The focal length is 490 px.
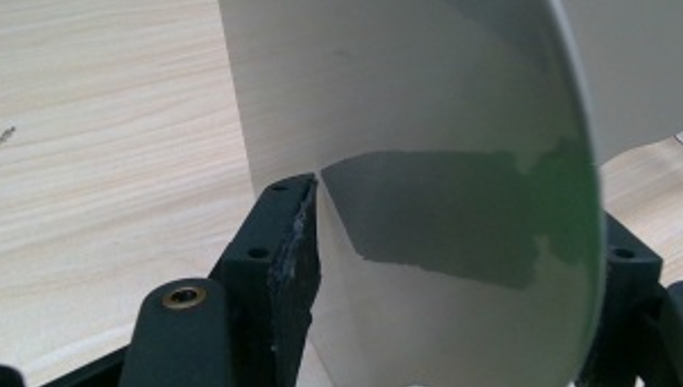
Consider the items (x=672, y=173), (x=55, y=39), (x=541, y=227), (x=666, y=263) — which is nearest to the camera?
(x=541, y=227)

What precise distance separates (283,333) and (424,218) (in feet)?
0.10

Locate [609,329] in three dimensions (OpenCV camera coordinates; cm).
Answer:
(4.3, 2.2, 7.5)

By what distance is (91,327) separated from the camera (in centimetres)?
20.1

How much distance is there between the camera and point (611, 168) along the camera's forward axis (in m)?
0.27

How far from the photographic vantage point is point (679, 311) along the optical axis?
0.209 ft

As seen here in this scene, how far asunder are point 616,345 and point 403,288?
0.04m

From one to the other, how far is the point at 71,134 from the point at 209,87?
0.275 feet

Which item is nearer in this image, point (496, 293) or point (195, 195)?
point (496, 293)

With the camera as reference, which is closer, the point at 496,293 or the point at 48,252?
the point at 496,293

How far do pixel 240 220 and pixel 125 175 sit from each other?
0.07 meters

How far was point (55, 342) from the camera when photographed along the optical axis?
0.20m

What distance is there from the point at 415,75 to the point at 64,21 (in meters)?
0.40

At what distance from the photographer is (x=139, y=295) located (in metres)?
0.21

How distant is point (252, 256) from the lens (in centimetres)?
7.8

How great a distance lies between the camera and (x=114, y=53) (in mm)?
353

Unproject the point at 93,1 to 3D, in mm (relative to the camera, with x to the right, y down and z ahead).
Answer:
(-201, -157, 412)

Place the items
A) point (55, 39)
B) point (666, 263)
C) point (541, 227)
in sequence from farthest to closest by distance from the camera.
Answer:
point (55, 39) > point (666, 263) > point (541, 227)

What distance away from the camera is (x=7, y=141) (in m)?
0.28

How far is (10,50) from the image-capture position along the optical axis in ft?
1.16

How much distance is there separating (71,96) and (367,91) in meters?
0.29

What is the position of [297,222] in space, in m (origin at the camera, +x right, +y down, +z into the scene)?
(-0.008, 0.005, 0.091)
